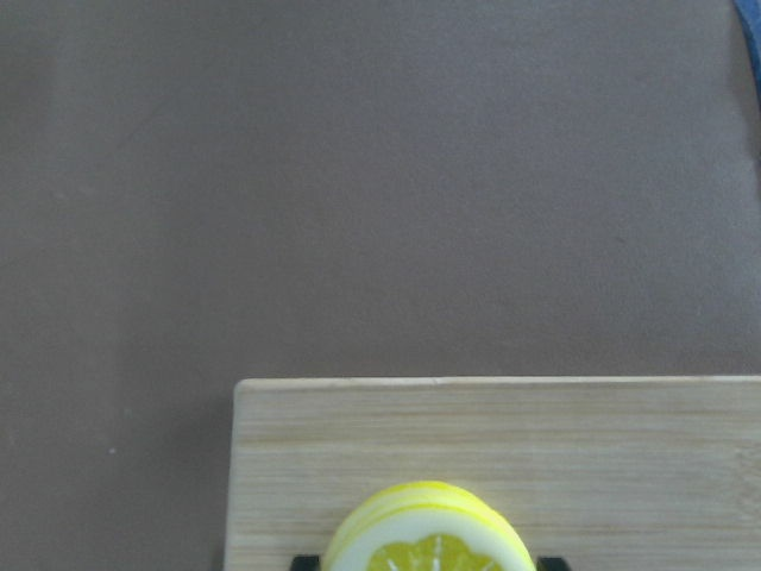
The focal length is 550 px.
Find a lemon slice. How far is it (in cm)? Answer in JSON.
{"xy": [426, 526], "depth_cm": 14.1}
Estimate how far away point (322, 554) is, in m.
0.168
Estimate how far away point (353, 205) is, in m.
0.206
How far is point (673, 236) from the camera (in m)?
0.195
